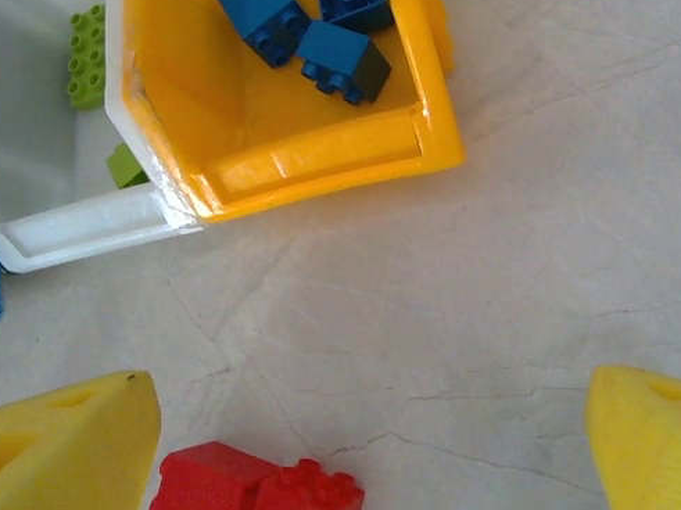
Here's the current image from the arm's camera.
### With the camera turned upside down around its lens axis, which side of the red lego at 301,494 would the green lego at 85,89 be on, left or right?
Right.

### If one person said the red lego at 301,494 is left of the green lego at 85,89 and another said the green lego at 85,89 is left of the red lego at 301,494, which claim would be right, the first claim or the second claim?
The second claim.

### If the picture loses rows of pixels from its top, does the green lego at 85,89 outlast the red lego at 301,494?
No.

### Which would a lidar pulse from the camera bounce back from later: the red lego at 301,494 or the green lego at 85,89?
The green lego.

